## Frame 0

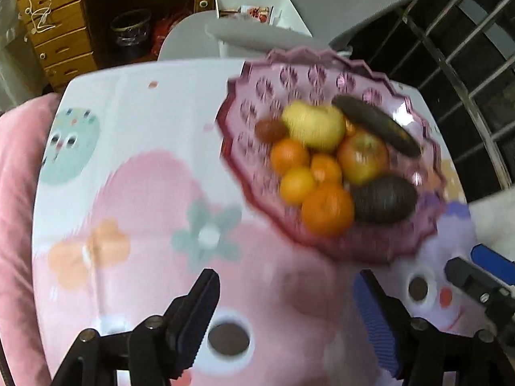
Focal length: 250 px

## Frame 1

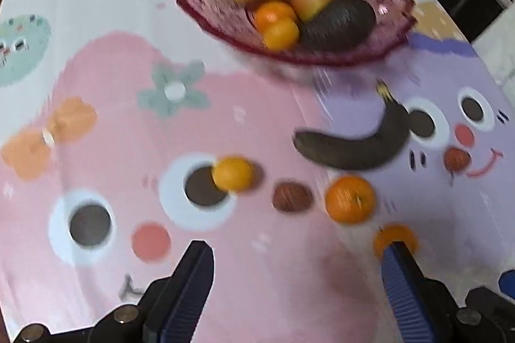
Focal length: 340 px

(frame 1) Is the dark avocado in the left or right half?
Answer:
Right.
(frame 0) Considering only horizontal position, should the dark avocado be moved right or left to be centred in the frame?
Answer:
Left.
